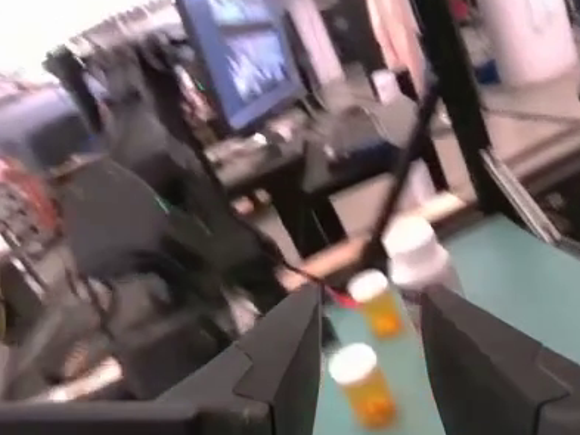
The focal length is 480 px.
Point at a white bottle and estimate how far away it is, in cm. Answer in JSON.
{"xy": [421, 269], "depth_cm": 46.8}
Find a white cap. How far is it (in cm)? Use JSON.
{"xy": [351, 363], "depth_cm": 45.0}
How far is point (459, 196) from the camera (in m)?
0.773
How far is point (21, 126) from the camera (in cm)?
423.7
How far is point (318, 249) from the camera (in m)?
1.118
